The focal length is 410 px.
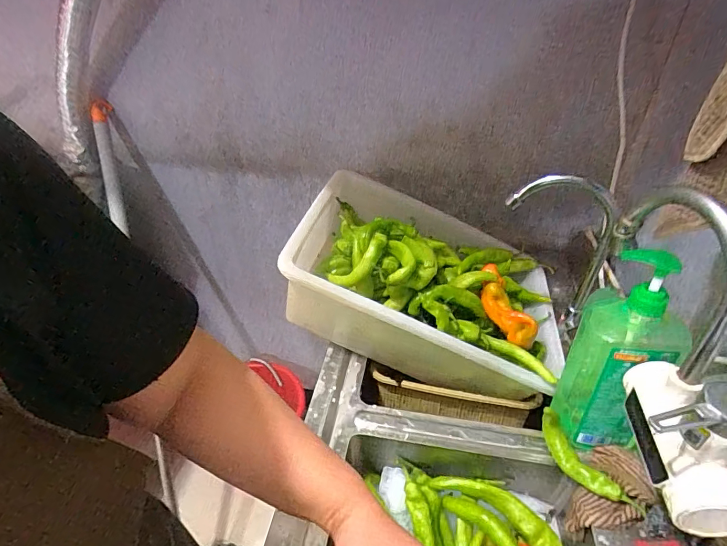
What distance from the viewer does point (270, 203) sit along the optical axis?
3.481ft

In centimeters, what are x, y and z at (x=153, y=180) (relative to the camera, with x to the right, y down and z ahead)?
(-56.2, -24.6, 110.9)

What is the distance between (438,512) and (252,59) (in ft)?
3.187

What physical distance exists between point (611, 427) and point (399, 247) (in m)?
0.386

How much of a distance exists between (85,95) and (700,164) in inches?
47.99

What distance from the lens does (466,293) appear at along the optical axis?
690 millimetres

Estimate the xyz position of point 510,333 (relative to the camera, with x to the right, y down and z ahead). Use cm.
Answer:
(23.9, 9.8, 67.3)

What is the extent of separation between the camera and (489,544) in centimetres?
54.2

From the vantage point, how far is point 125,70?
0.994 metres

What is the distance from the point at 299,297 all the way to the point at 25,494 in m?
0.457

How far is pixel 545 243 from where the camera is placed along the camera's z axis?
0.900m

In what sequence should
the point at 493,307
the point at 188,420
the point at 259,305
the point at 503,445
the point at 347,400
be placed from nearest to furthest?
the point at 188,420 < the point at 503,445 < the point at 347,400 < the point at 493,307 < the point at 259,305

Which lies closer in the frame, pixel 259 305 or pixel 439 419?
pixel 439 419

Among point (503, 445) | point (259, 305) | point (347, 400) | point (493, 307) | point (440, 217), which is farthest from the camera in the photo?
point (259, 305)

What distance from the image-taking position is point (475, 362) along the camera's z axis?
0.611 metres

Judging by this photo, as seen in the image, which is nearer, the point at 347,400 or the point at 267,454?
the point at 267,454

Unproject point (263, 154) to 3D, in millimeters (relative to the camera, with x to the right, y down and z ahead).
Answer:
(-244, -291, 1014)

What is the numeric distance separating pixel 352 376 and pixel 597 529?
1.232ft

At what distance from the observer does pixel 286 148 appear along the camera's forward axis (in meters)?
1.002

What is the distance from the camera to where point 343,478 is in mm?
351

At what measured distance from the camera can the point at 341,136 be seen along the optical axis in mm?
967

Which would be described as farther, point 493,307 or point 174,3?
point 174,3

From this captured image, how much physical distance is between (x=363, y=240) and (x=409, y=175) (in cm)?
32.1
